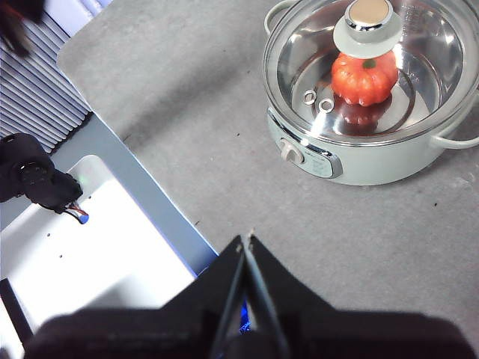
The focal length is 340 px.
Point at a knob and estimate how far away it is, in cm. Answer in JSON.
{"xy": [290, 152], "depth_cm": 41.0}
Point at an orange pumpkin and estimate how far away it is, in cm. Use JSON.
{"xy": [363, 82], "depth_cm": 41.2}
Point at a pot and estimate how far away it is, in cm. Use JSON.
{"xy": [393, 138], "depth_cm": 34.1}
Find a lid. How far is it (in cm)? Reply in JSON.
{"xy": [436, 50], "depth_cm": 41.7}
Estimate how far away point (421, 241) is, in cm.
42.3
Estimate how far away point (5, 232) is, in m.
0.584
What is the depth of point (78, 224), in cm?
55.2
